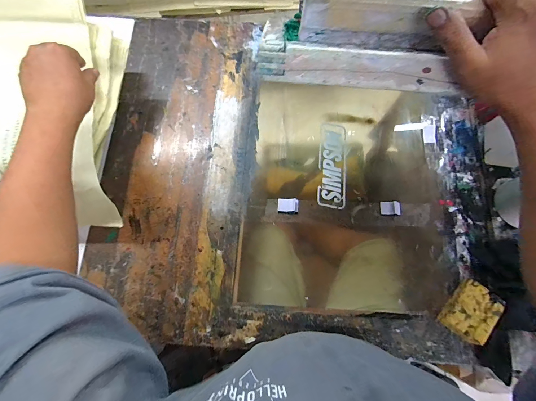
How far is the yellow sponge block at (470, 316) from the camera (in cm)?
46.7
